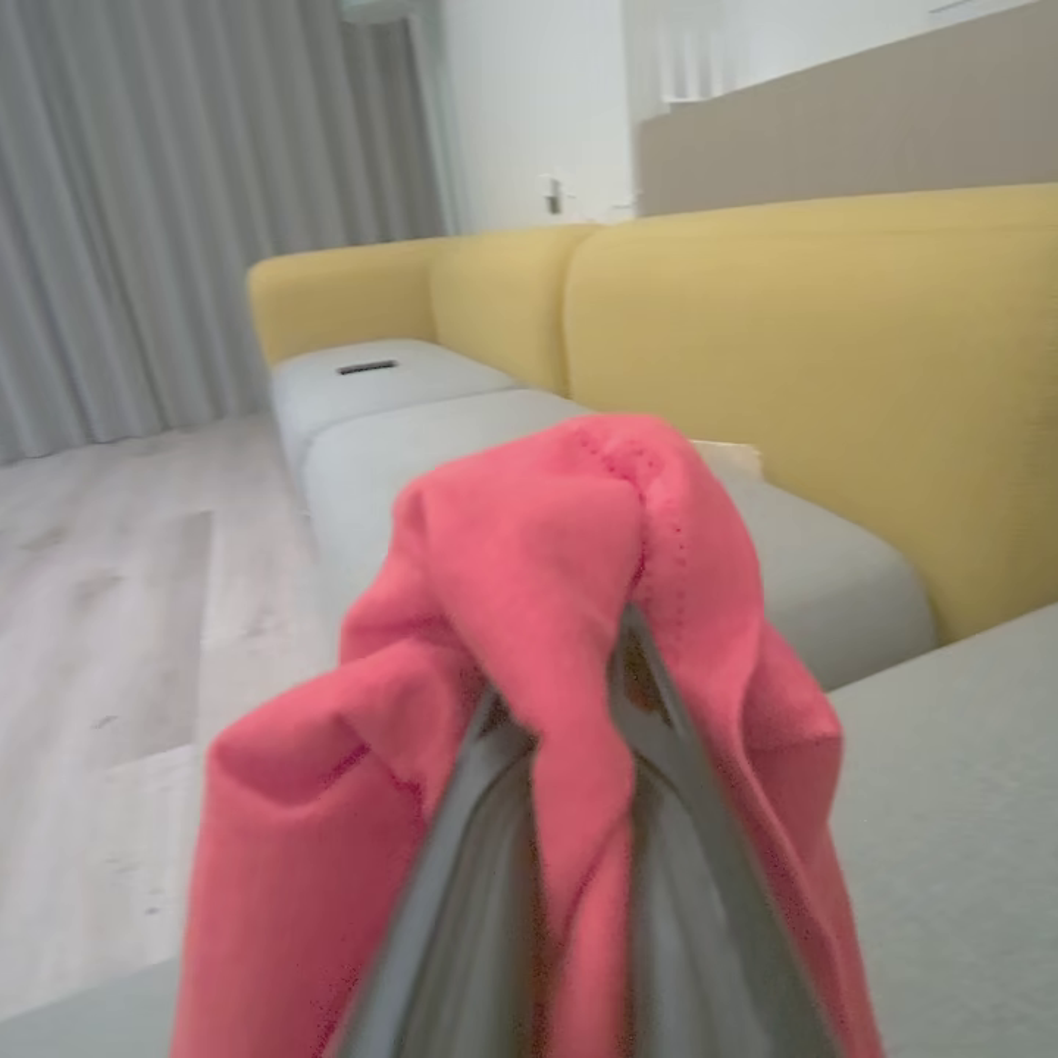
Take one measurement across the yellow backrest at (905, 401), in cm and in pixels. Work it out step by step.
True size ≈ 42.9 cm
Edge pixels: (892, 196), (916, 567)
Size in the image = √((916 − 892)² + (567 − 196)²) = 372 px
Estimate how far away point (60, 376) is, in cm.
302.8
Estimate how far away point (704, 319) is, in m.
1.086
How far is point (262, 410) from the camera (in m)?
3.364
